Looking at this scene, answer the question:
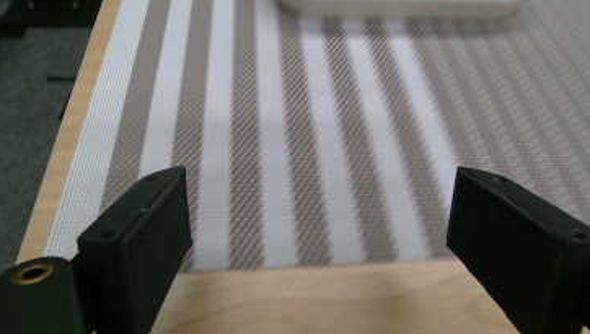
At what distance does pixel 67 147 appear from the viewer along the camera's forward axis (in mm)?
134

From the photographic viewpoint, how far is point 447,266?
0.394 ft

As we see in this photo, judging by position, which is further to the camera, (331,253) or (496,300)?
(331,253)

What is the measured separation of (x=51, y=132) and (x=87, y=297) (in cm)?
103.2

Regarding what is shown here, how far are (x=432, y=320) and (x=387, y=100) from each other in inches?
3.61

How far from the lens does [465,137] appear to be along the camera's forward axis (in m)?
0.151

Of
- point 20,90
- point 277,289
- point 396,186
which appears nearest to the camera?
point 277,289

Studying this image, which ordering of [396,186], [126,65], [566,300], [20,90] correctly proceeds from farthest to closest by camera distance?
[20,90]
[126,65]
[396,186]
[566,300]

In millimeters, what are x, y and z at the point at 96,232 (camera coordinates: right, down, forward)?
(-36, 12, 63)

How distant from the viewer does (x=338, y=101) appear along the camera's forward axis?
0.156 m

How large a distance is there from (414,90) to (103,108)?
5.37 inches

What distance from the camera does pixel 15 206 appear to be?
78.9cm

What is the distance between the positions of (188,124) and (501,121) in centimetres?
13.5

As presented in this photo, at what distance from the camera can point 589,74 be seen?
0.179 meters

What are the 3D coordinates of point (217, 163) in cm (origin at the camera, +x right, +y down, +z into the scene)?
(-3.0, -0.1, 13.5)

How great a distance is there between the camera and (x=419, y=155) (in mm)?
144

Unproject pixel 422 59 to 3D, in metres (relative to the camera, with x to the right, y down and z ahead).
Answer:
(0.063, -0.053, 0.176)

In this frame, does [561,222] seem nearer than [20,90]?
Yes

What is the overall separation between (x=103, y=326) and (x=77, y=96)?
0.384ft

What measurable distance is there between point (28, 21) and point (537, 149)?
143.5cm

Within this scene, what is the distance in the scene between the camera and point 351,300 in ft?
0.366

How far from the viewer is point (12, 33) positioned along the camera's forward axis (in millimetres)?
1086
